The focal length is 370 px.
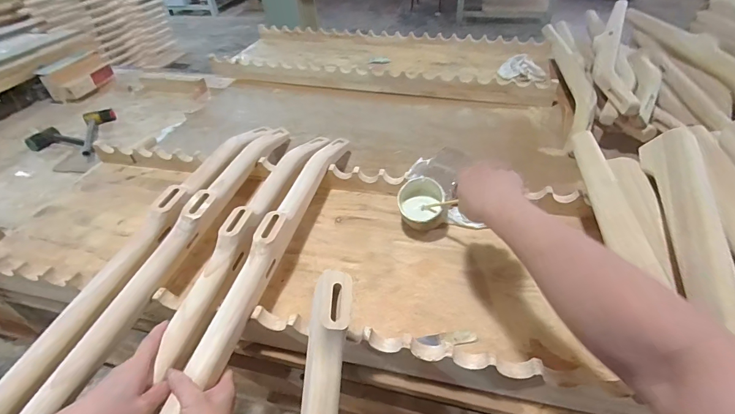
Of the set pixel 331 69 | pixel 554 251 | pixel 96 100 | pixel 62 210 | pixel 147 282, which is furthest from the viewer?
pixel 96 100

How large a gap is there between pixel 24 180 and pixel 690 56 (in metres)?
1.86

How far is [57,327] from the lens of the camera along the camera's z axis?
0.46 m

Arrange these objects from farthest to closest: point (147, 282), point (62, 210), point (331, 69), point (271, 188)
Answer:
point (331, 69)
point (62, 210)
point (271, 188)
point (147, 282)

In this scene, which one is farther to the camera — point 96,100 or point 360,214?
point 96,100

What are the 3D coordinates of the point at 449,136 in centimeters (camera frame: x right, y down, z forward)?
(20.4, -17.4, 91.3)

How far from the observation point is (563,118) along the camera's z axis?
0.93 metres

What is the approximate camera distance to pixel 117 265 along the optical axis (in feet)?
1.74

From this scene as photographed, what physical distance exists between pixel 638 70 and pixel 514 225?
77.2 cm

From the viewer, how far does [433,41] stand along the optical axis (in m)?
1.28

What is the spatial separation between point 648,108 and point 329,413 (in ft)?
2.75

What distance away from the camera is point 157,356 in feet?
1.37

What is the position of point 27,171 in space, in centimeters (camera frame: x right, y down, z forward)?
(-105.8, -11.0, 114.8)

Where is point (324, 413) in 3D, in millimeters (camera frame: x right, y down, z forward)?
(-41, 196, 351)

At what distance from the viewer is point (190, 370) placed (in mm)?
407

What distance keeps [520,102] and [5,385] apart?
110.2 cm

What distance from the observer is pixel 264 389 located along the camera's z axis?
62.2 cm

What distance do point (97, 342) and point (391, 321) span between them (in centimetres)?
37.2

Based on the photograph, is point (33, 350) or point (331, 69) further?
point (331, 69)

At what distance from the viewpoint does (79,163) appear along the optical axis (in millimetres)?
1170

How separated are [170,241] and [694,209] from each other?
69.8cm

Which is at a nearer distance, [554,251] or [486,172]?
[554,251]

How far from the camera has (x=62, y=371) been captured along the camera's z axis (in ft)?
1.37
